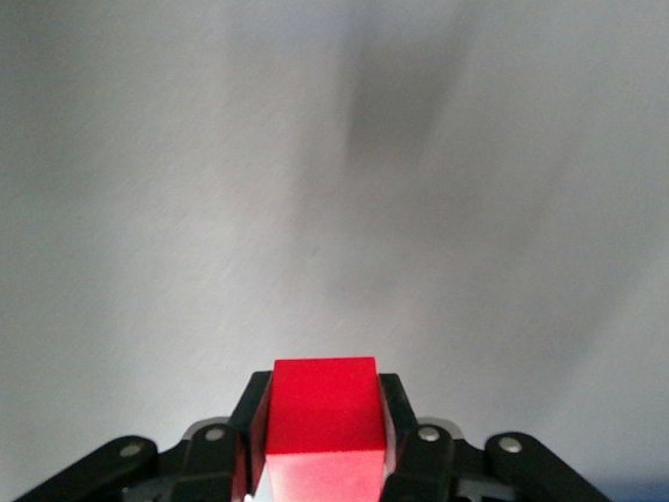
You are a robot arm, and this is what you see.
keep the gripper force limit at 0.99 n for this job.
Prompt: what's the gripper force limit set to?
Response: 0.99 n

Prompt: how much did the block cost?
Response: can't tell from the photo

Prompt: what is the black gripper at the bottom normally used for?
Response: it's normally used for grabbing and holding things.

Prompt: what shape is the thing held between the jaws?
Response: it's a boxy block with flat faces and straight edges.

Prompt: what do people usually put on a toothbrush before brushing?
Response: toothpaste

Prompt: What's the depth of the point at x=106, y=487 in this frame? Answer in a sentence.
Response: From the lens, the point at x=106, y=487 is about 98 mm away.

Prompt: How far does the camera sit from the red cube at x=325, y=427? Answer in a sentence.
Response: The picture puts the red cube at x=325, y=427 at a depth of 134 mm.

